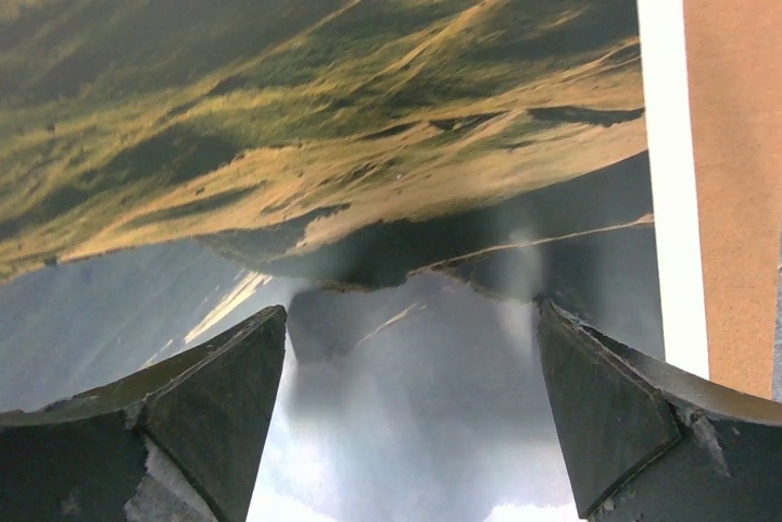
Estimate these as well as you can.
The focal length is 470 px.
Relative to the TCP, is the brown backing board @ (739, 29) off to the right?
yes
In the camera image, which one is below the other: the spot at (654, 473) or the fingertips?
the spot at (654, 473)
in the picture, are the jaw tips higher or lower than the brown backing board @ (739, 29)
lower
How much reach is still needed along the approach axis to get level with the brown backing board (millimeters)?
68 mm
